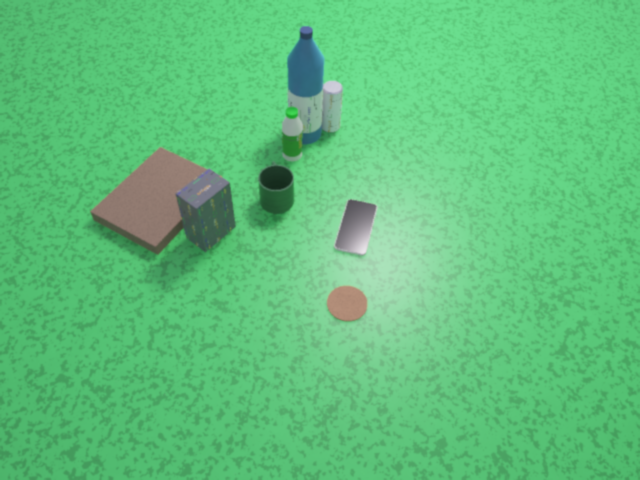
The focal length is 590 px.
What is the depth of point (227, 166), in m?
1.495
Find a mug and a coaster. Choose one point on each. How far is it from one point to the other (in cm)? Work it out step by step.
Mug: at (276, 181), depth ≈ 143.4 cm
Coaster: at (347, 303), depth ≈ 126.0 cm
Offset across the image ≈ 32.2 cm
Depth offset = 143.4 - 126.0 = 17.4 cm
Total distance = sqrt(offset across the image^2 + depth offset^2) = sqrt(32.2^2 + 17.4^2) = 36.6 cm
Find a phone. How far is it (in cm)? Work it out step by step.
Position in the image: (355, 227)
Edge pixels: (340, 223), (371, 231)
Span in the image = sqrt((371 - 340)^2 + (231 - 223)^2) = 32 px
Actual span ≈ 7.5 cm
Distance = focal length * actual span / span in the image = 590 * 7.5 / 32 = 138.3 cm
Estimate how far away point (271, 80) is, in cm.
170.5
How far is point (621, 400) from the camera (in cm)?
115.2
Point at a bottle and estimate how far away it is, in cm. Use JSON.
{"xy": [292, 135], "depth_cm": 144.2}
